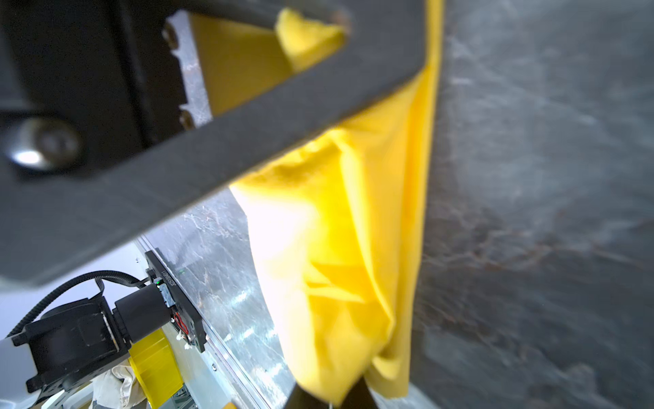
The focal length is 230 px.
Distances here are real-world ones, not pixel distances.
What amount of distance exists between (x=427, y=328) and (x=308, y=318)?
0.039 meters

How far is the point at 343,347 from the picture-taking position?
2.43 inches

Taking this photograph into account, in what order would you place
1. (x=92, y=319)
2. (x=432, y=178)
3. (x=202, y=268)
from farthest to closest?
(x=92, y=319) → (x=202, y=268) → (x=432, y=178)

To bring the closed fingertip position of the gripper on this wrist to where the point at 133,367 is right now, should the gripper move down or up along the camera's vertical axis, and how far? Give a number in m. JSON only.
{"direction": "down", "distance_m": 0.347}

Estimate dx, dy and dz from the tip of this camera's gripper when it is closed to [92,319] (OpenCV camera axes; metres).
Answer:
(-0.287, 0.088, 0.182)

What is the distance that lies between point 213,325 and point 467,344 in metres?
0.278

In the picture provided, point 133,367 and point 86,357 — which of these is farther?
point 133,367

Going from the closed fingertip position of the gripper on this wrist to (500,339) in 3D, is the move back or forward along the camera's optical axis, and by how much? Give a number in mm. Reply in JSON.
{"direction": "back", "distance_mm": 35}

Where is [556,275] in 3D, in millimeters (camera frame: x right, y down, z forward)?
(47, 15, 48)

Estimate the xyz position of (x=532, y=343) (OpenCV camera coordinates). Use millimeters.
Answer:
(48, 33, 55)

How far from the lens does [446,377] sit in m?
0.074

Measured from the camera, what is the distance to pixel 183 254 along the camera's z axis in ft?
0.831

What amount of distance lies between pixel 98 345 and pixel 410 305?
1.241ft

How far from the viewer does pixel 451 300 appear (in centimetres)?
6.5

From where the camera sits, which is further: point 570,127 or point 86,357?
point 86,357

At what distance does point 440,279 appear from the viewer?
6.5 centimetres

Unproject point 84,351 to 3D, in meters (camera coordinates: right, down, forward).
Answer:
(-0.277, 0.162, 0.257)

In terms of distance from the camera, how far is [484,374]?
0.065 m

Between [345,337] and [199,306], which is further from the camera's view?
[199,306]

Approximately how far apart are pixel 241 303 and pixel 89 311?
0.252 metres

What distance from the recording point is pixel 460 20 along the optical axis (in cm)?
4.6

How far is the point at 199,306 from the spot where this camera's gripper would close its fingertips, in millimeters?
253

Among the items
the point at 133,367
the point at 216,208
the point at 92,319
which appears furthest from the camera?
the point at 133,367

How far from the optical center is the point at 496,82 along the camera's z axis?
45mm

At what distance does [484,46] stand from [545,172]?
26 mm

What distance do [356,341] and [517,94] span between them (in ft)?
0.213

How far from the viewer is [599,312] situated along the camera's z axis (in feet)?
0.149
